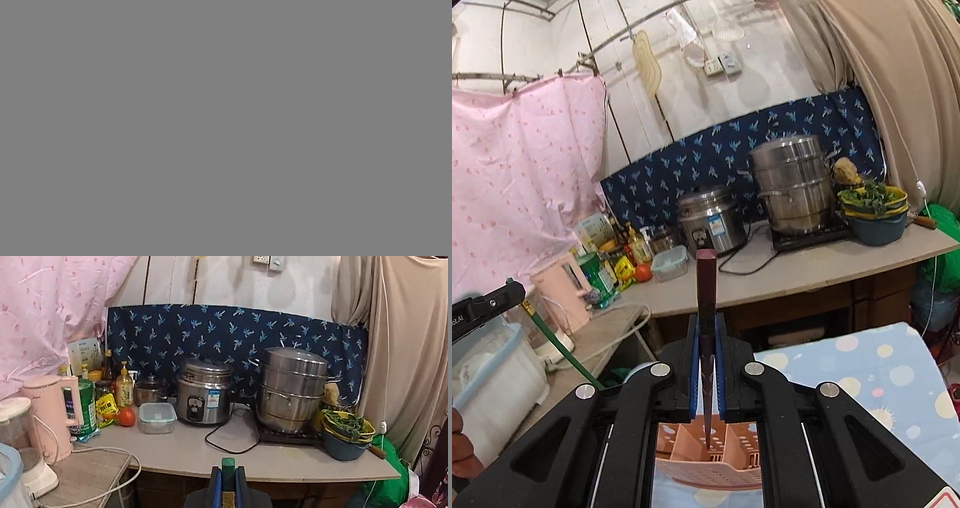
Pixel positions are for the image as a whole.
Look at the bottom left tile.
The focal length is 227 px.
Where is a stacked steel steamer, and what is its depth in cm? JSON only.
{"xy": [292, 388], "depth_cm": 82.9}
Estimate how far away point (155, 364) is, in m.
1.175
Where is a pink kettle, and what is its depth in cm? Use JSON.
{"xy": [52, 416], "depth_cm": 50.8}
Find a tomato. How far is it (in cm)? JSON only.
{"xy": [126, 416], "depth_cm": 87.2}
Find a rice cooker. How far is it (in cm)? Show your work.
Position in the image: (203, 392)
Edges: (176, 391), (230, 394)
Span in the image = √((230 - 176)² + (394 - 391)²) = 54 px
Real span ≈ 22.6 cm
Depth = focal length · real span / span in the image = 227 · 22.6 / 54 = 95.0 cm
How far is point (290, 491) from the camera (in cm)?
86.9
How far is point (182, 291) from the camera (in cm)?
110.3
